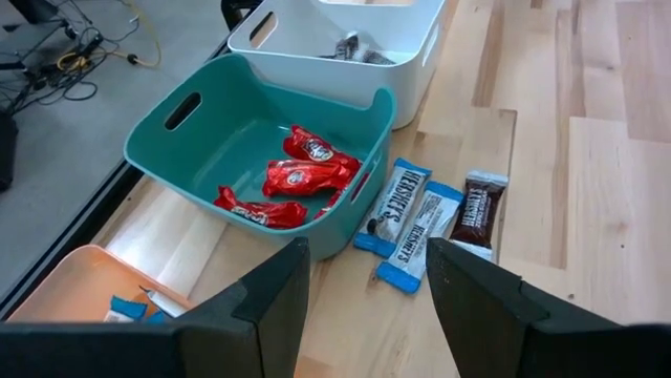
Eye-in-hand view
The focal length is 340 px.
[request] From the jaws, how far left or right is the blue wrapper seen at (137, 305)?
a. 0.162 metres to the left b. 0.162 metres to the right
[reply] a. 0.162 metres to the left
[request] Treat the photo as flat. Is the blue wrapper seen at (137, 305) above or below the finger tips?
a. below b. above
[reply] a. below
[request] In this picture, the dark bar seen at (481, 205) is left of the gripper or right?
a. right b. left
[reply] a. right
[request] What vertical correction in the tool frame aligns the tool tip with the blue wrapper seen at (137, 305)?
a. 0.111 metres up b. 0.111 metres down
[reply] b. 0.111 metres down
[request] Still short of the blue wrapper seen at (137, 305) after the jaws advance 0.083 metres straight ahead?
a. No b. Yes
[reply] b. Yes
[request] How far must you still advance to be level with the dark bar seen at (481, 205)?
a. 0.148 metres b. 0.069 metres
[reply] a. 0.148 metres
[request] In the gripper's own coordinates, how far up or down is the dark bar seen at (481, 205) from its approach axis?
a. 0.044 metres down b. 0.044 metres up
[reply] a. 0.044 metres down
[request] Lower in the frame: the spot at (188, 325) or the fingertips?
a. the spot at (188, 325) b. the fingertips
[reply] a. the spot at (188, 325)
